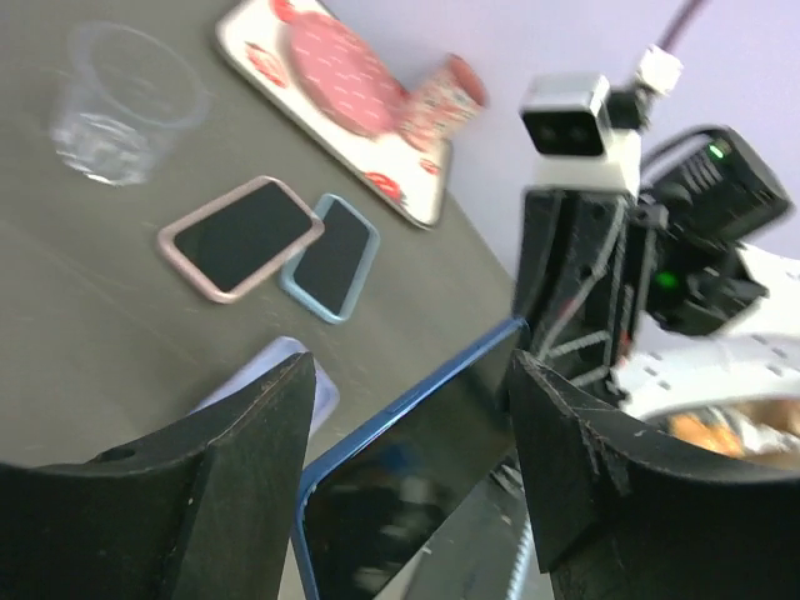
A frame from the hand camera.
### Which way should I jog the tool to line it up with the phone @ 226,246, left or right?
Should be left.

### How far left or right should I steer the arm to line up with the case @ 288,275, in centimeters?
That's 11.4 centimeters left.

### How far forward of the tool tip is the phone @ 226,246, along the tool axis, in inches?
Around 8.7 inches to go.

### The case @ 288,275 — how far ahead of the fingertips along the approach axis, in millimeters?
Something like 231 millimeters.

